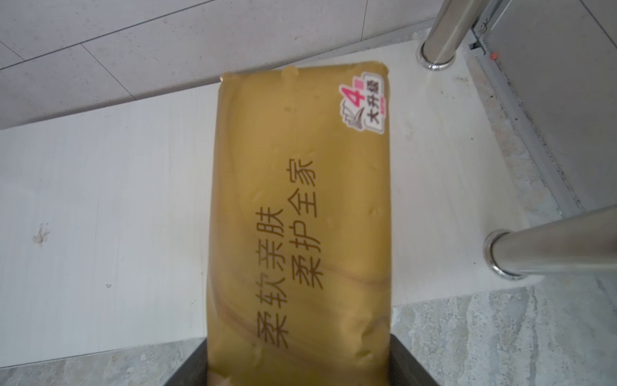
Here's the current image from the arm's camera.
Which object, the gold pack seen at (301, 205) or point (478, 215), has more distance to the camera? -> Between the gold pack seen at (301, 205) and point (478, 215), the one lying at greater depth is point (478, 215).
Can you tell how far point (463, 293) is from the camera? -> The depth of point (463, 293) is 15.6 centimeters.
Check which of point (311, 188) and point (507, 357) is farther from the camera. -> Between point (311, 188) and point (507, 357), the greater distance from the camera belongs to point (507, 357).
